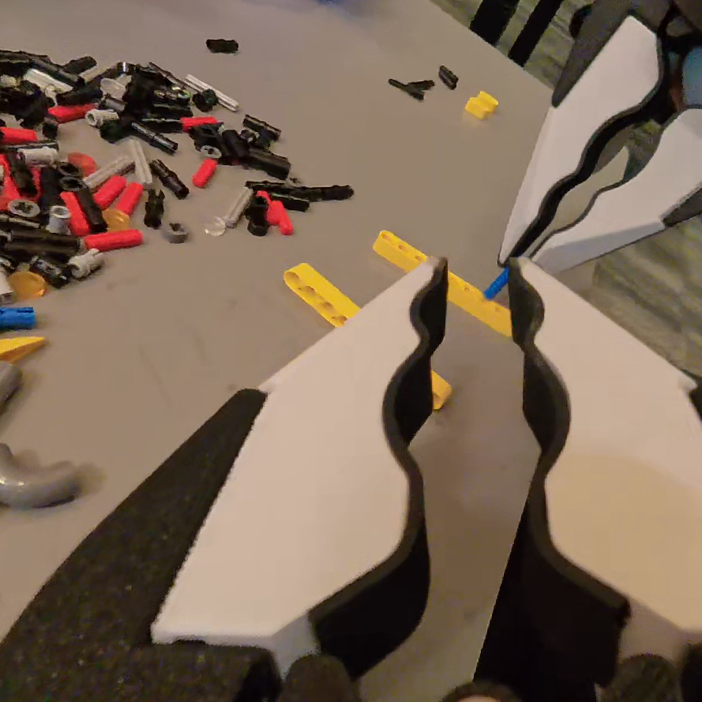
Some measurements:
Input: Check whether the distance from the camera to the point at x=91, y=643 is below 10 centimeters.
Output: Yes.
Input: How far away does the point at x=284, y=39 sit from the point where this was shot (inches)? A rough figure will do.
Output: Close to 15 inches.
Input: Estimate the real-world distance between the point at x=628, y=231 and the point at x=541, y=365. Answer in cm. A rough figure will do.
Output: ~14 centimeters
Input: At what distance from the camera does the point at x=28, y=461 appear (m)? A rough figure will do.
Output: Looks like 0.16 meters.
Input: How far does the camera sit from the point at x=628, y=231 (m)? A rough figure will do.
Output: Roughly 0.21 meters from the viewpoint.
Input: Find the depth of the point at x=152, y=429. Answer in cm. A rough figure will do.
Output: I'd estimate 18 centimeters.
